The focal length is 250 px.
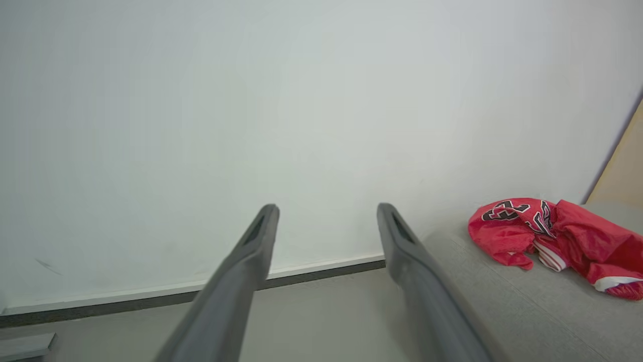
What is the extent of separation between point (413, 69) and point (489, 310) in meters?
0.590

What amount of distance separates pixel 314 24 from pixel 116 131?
461 millimetres

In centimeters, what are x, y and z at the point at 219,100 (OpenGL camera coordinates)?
(-21.8, 19.7, -51.1)

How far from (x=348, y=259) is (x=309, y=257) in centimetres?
14.8

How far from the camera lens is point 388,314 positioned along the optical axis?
29.62 inches

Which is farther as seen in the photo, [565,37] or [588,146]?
[588,146]

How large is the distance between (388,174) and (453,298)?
28.46 inches

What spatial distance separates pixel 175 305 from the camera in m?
0.670

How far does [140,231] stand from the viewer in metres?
0.565

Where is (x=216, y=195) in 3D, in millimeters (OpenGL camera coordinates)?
(-258, -5, -596)

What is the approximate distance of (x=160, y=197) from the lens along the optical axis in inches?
21.70

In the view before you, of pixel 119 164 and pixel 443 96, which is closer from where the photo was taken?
pixel 119 164

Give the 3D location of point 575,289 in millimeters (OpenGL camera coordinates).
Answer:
(461, -175, -419)

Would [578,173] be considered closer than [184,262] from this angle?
No

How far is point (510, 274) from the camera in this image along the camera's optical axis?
1.544 feet

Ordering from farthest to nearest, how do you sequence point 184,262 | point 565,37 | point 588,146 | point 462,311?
point 588,146, point 565,37, point 184,262, point 462,311

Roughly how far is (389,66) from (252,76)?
0.340 metres

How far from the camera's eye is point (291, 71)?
538 mm

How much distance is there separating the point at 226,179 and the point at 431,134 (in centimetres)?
61.2

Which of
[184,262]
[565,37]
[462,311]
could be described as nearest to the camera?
[462,311]

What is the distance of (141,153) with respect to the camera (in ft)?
1.641

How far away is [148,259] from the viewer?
60.0cm

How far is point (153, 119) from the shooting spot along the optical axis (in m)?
0.483
